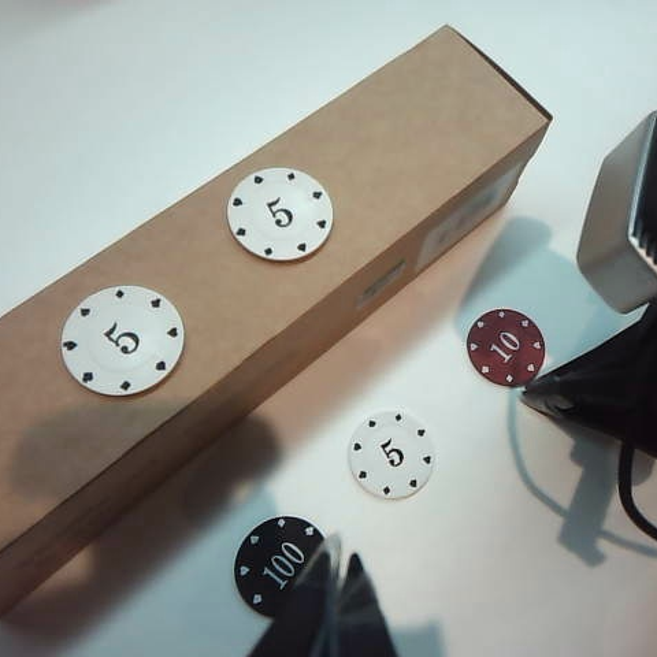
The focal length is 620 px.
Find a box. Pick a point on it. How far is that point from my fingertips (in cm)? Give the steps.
Where the fingertips would meet: pixel (335, 579), depth: about 9.5 cm
Box: pixel (419, 151), depth: about 25.1 cm
Ahead = object depth - fingertip depth = 25.1 - 9.5 = 15.6 cm
Right of the fingertips: about 1.9 cm
Down from the fingertips: about -11.0 cm
Straight-line distance = sqrt(ahead^2 + right^2 + down^2) = sqrt(15.6^2 + 1.9^2 + (-11.0)^2) = 19.2 cm
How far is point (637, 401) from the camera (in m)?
0.241
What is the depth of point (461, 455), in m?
0.283
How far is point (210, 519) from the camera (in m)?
0.259
